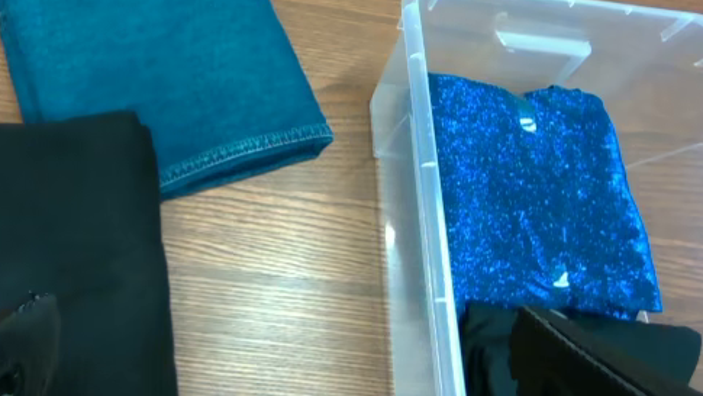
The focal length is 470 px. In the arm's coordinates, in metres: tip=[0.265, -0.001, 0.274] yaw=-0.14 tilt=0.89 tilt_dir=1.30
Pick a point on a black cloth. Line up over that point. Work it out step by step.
Black cloth: at (664, 345)
Where the gripper would land: (215, 351)
Offset right in the picture ≈ 0.335 m
Offset up in the picture ≈ 0.007 m
Picture right, in the arm's axes = (cos(yaw), sin(yaw)) = (cos(-0.14), sin(-0.14)) = (0.990, -0.140)
Picture up, in the arm's axes = (-sin(yaw), cos(yaw)) = (0.140, 0.990)
Move = offset right * picture right + offset up * picture up = 0.335 * (0.990, -0.140) + 0.007 * (0.140, 0.990) = (0.333, -0.040) m
New position = tip + move = (0.265, -0.001) + (0.333, -0.040) = (0.598, -0.041) m
Distance to move = sqrt(0.333^2 + (-0.040)^2) = 0.335 m
Lined up before moving (within 0.02 m)? 0.335 >= 0.02, so no
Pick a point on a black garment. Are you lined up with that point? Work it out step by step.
Black garment: at (50, 219)
Where the gripper would land: (215, 351)
Offset right in the picture ≈ -0.115 m
Offset up in the picture ≈ 0.075 m
Picture right, in the arm's axes = (cos(yaw), sin(yaw)) = (cos(-0.14), sin(-0.14)) = (0.990, -0.140)
Picture up, in the arm's axes = (-sin(yaw), cos(yaw)) = (0.140, 0.990)
Move = offset right * picture right + offset up * picture up = -0.115 * (0.990, -0.140) + 0.075 * (0.140, 0.990) = (-0.103, 0.090) m
New position = tip + move = (0.265, -0.001) + (-0.103, 0.090) = (0.162, 0.089) m
Distance to move = sqrt((-0.103)^2 + 0.090^2) = 0.137 m
Lined up (within 0.02 m)? 0.137 >= 0.02, so no
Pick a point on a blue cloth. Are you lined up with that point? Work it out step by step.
Blue cloth: at (139, 26)
Where the gripper would land: (215, 351)
Offset right in the picture ≈ -0.082 m
Offset up in the picture ≈ 0.245 m
Picture right, in the arm's axes = (cos(yaw), sin(yaw)) = (cos(-0.14), sin(-0.14)) = (0.990, -0.140)
Picture up, in the arm's axes = (-sin(yaw), cos(yaw)) = (0.140, 0.990)
Move = offset right * picture right + offset up * picture up = -0.082 * (0.990, -0.140) + 0.245 * (0.140, 0.990) = (-0.047, 0.254) m
New position = tip + move = (0.265, -0.001) + (-0.047, 0.254) = (0.218, 0.253) m
Distance to move = sqrt((-0.047)^2 + 0.254^2) = 0.258 m
Lined up (within 0.02 m)? 0.258 >= 0.02, so no
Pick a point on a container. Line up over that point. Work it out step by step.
Container: at (526, 41)
Where the gripper would land: (215, 351)
Offset right in the picture ≈ 0.237 m
Offset up in the picture ≈ 0.239 m
Picture right, in the arm's axes = (cos(yaw), sin(yaw)) = (cos(-0.14), sin(-0.14)) = (0.990, -0.140)
Picture up, in the arm's axes = (-sin(yaw), cos(yaw)) = (0.140, 0.990)
Move = offset right * picture right + offset up * picture up = 0.237 * (0.990, -0.140) + 0.239 * (0.140, 0.990) = (0.268, 0.203) m
New position = tip + move = (0.265, -0.001) + (0.268, 0.203) = (0.533, 0.202) m
Distance to move = sqrt(0.268^2 + 0.203^2) = 0.336 m
Lined up before moving (within 0.02 m)? 0.336 >= 0.02, so no
